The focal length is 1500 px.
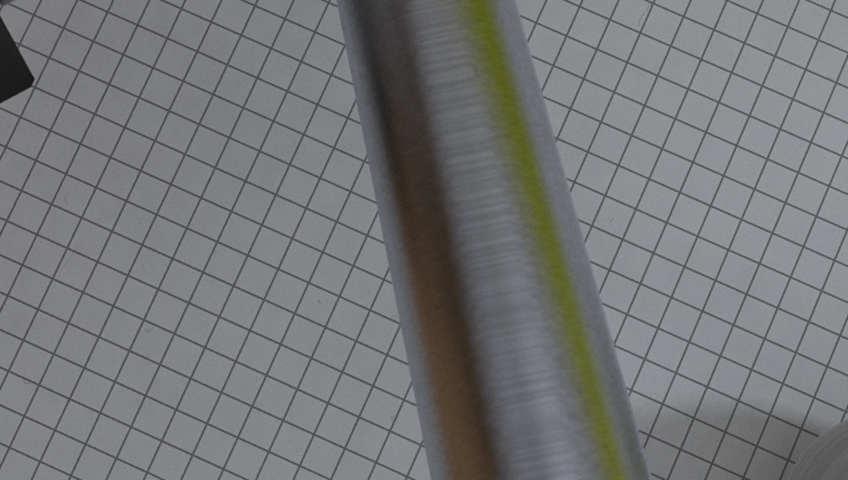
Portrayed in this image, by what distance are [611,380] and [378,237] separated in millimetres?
220

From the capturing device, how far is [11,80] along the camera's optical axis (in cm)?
37.6

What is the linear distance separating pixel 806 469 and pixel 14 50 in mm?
251

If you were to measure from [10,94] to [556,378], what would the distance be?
0.586 feet

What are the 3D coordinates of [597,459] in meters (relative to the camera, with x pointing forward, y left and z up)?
(0.264, -0.031, -0.039)

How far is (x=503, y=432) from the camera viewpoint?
0.874 ft

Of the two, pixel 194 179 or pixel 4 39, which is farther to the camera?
pixel 194 179

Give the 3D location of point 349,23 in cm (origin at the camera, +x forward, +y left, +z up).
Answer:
(33.5, 1.7, 4.8)

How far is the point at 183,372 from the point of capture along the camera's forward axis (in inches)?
19.16

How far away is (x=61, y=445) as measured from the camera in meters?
0.484

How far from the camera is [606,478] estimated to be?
26.2 cm

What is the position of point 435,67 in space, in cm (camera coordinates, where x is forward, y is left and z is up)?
(31.2, -0.2, 3.6)

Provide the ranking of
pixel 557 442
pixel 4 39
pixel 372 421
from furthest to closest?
pixel 372 421 → pixel 4 39 → pixel 557 442

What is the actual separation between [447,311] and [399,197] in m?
0.031

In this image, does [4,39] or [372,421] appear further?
[372,421]

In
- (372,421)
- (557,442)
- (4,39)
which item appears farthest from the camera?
(372,421)

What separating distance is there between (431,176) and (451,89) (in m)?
0.021

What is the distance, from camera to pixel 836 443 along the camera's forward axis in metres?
0.436

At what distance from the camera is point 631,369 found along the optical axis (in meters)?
0.487

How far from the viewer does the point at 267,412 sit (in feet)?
1.592

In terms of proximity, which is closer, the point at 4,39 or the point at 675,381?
the point at 4,39

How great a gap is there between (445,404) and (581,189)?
226 mm

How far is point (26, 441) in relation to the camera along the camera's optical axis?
484 millimetres
